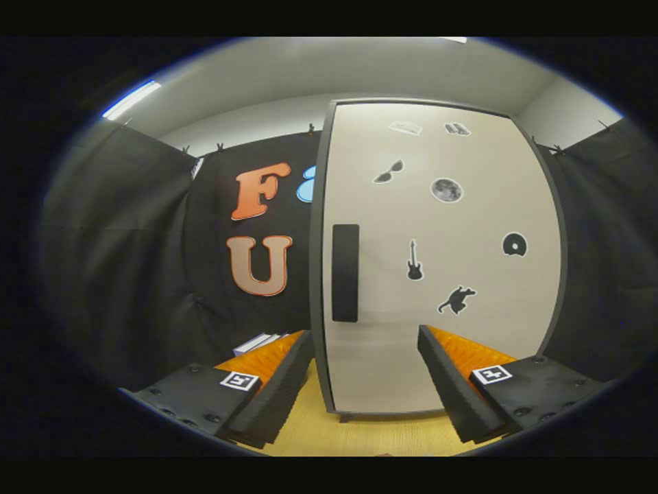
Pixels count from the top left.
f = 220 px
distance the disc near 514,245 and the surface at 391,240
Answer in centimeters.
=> 17.7 cm
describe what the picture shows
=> A fisheye view of a gripper with two orange and black fingers in front of a pale, sticker-covered cabinet door, with black curtains and big decorative letters behind.
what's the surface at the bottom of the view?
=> light wooden tabletop
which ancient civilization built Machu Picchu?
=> The Inca built Machu Picchu in the 15th century.
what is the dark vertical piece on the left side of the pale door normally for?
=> It's a handle for pulling the door open.
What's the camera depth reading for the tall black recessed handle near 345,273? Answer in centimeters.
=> 26.0 cm
